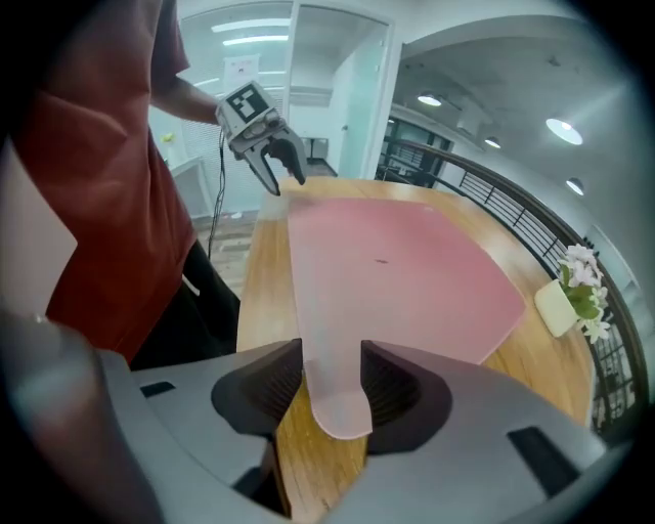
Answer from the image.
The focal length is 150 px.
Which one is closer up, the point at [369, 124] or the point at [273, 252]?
point at [273, 252]

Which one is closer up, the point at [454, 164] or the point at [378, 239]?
point at [378, 239]

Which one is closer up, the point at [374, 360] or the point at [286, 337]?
point at [374, 360]

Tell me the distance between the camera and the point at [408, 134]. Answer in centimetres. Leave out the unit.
400.4

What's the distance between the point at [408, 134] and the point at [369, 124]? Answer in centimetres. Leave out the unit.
440.6

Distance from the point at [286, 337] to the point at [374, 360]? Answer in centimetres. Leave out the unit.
8.9

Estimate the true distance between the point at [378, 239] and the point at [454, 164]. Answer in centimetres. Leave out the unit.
123.1

